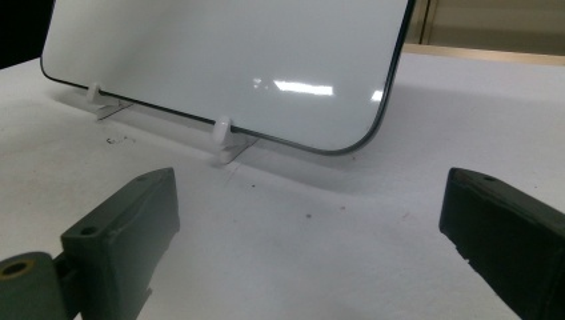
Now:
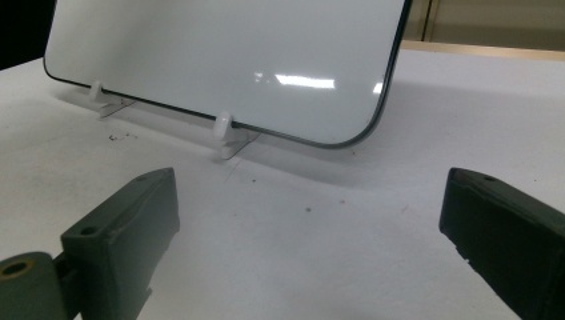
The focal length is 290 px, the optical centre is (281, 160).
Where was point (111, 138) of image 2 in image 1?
[108, 140]
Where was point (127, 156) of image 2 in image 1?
[124, 160]
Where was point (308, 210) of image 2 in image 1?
[308, 216]
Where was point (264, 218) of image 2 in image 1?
[263, 224]
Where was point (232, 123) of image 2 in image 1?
[231, 127]
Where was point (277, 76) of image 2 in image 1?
[276, 82]
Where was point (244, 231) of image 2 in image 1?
[243, 238]
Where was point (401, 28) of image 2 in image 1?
[403, 34]
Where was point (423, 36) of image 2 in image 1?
[420, 39]
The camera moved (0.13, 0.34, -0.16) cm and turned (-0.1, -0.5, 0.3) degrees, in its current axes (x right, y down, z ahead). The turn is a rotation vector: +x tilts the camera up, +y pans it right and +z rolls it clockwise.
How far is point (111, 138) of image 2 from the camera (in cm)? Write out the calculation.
In image 1: (108, 140)
Lens distortion: small
With the camera's turn undone = (108, 140) rotated by (0.1, 0.5, -0.3) degrees = (111, 140)
Disparity in y = 140 - 138 = 2 px, too small to triangulate
Depth by eye: about 26.2 cm
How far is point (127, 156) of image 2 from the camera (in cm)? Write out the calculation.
In image 1: (124, 160)
Lens distortion: small
With the camera's turn undone = (124, 160) rotated by (0.1, 0.5, -0.3) degrees = (127, 160)
Disparity in y = 160 - 156 = 4 px, too small to triangulate
Depth by eye: about 23.7 cm
